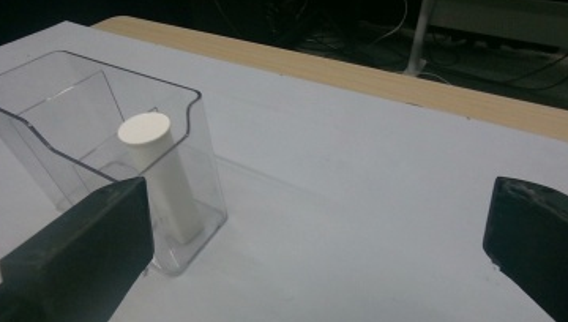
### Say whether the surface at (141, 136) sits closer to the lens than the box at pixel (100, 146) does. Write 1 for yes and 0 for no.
1

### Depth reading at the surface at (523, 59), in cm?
167.5 centimetres.

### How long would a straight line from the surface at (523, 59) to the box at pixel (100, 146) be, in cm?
199.1 centimetres.

